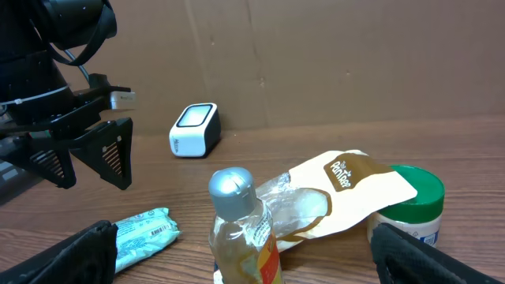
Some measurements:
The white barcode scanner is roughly 115 millimetres across.
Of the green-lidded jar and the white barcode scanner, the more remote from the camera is the white barcode scanner.
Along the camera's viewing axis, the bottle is 176 millimetres out.
